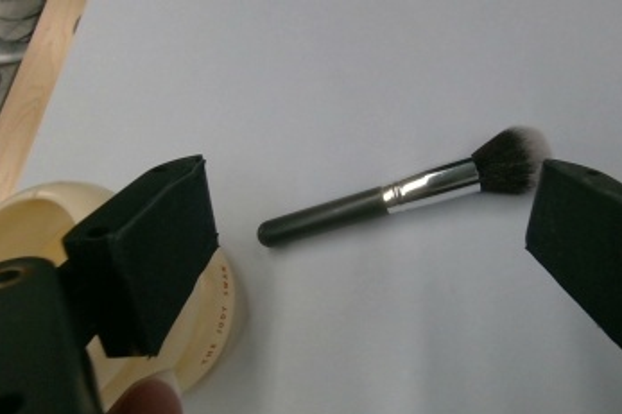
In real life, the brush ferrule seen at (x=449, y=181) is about 5 cm long.
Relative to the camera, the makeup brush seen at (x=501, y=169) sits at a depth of 20 cm.
